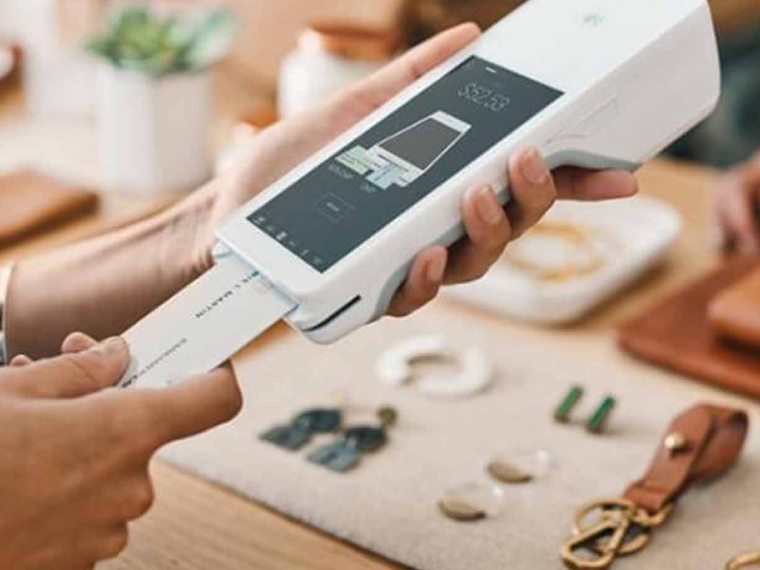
* **closest to lens, the tan leather keychain at pixel (657, 487) or the white ceramic dish:** tan leather keychain
* **closest to lens, the white ceramic plant pot or the spot at (572, 385):** spot at (572, 385)
* **closest to lens, the spot at (201, 95) or the spot at (639, 41):** spot at (639, 41)
* **point-to-point distance the white ceramic plant pot at pixel (154, 129)–the white ceramic dish at pixel (581, 293) (centimetres):** 35
* **the spot at (251, 74) z-depth (centimetres):** 179
